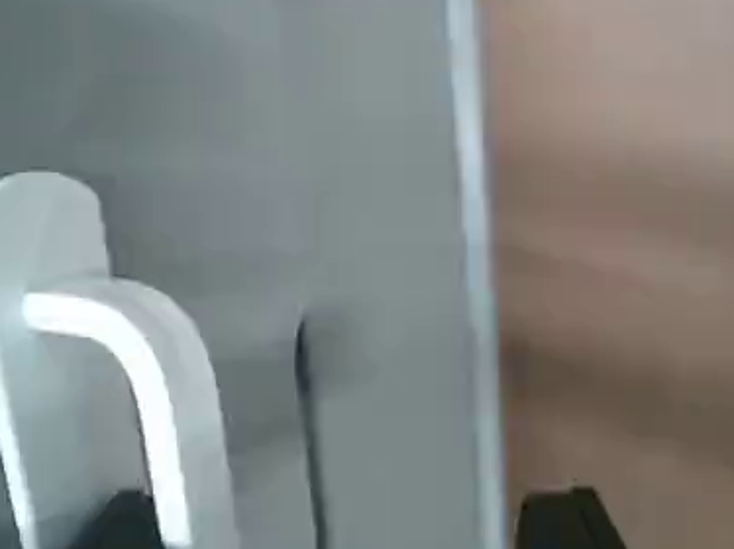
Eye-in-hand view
In this picture, how far from the camera is the spot at (589, 269), in m? A rough figure will do. Format: JSON Answer: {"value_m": 0.35}
ok so the spot at (560, 20) and the spot at (322, 389), which one is further away from the camera in this shot
Format: JSON Answer: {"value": "spot at (560, 20)"}
distance camera the spot at (487, 349)
Report lengths in m. A rough figure will do. Format: JSON Answer: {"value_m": 0.38}
How far are the spot at (560, 20) and the spot at (652, 218) from each other, in m? A rough figure will do. Format: JSON Answer: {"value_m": 0.10}
Please estimate how far the spot at (725, 540) lies from the spot at (487, 349). Report lengths in m. A rough figure will do. Format: JSON Answer: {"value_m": 0.14}
What's the 3D distance the spot at (322, 389) to the spot at (589, 269), in m? A rough figure will do. Format: JSON Answer: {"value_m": 0.16}
